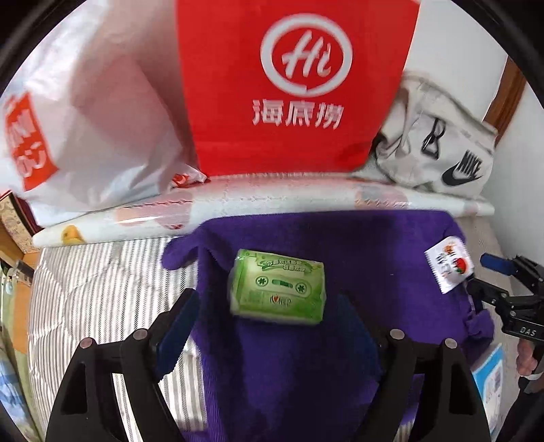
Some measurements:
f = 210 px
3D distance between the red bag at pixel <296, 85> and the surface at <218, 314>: 0.21m.
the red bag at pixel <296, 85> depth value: 0.16m.
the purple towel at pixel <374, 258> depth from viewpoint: 0.21m.
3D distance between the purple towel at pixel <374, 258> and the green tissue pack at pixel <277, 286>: 0.12m.
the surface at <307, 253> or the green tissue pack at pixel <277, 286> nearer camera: The green tissue pack at pixel <277, 286>.
